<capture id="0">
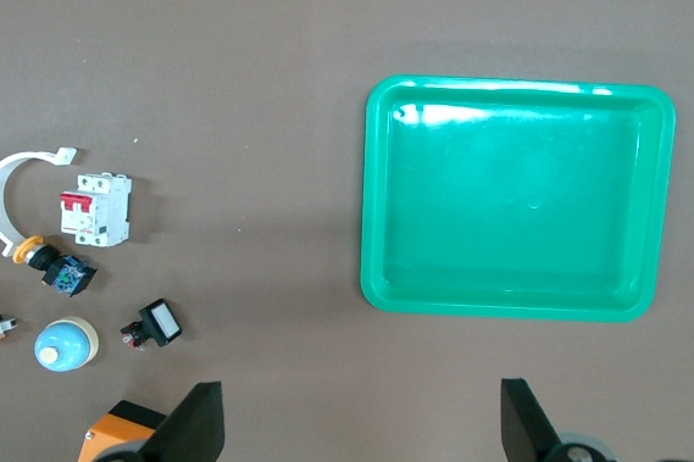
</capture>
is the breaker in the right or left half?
left
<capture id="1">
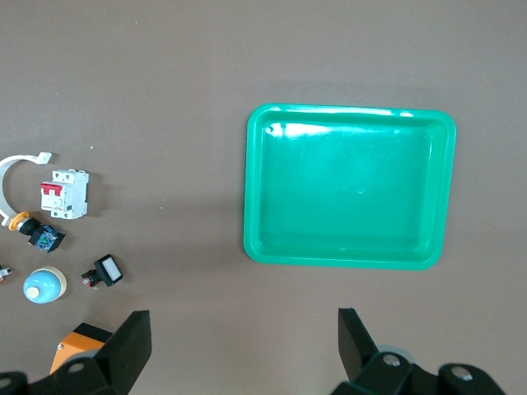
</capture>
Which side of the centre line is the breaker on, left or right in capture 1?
left
